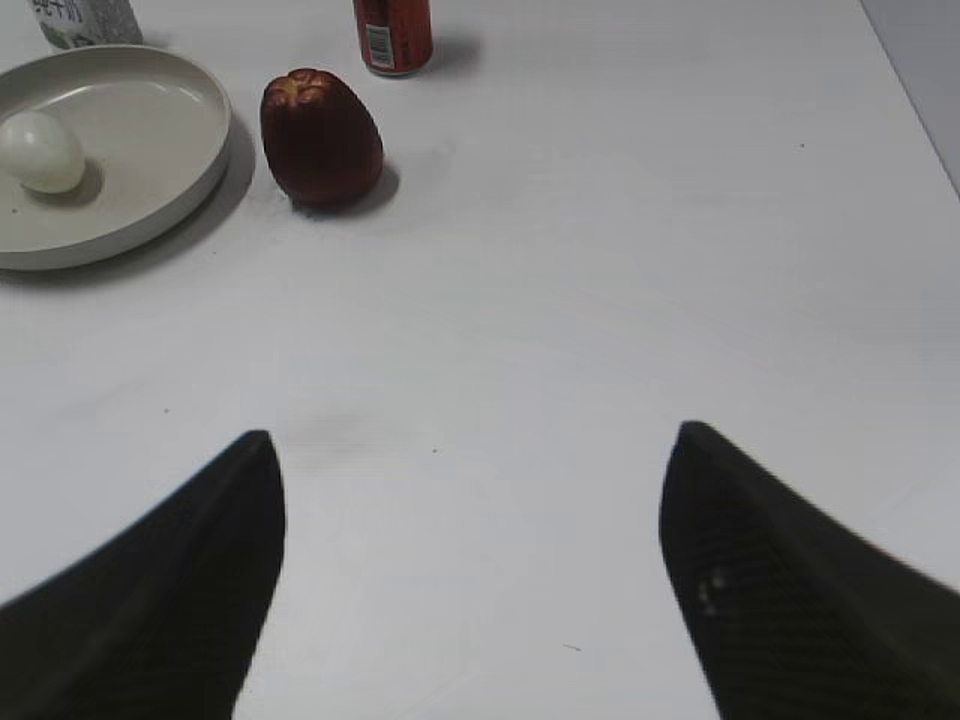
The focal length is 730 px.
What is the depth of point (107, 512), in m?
0.348
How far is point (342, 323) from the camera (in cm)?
39.7
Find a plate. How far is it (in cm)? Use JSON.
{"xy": [165, 165], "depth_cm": 47.8}
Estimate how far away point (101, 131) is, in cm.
50.0
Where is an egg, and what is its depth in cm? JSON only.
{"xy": [41, 152], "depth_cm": 44.1}
